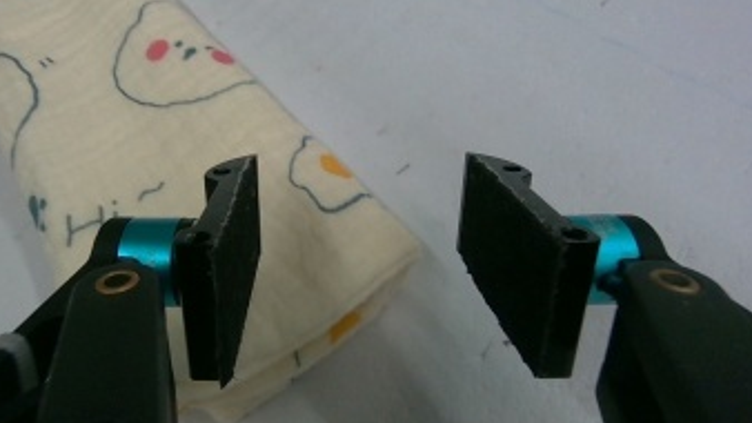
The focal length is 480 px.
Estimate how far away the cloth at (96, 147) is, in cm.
14.1
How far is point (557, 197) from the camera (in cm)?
12.4
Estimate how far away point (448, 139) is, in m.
0.139
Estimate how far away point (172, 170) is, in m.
0.122
